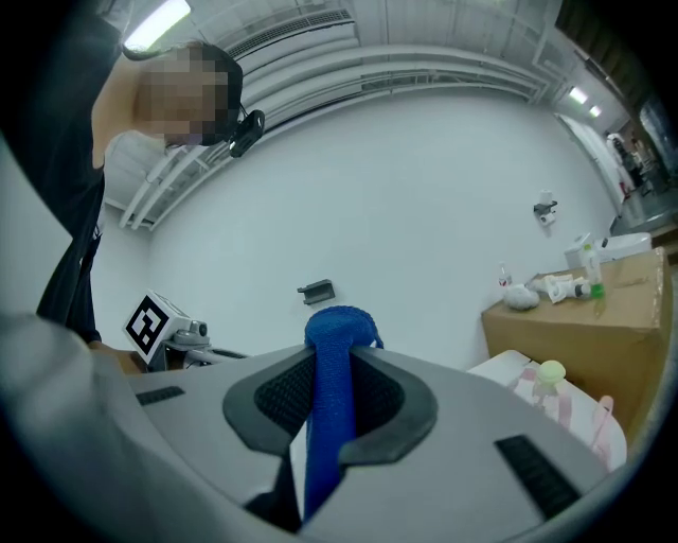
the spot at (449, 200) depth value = 0.835 m.
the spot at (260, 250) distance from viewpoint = 1.041 m.
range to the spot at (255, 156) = 1.234 m.
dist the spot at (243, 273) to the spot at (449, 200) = 1.460 m.
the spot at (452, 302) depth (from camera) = 0.742 m.
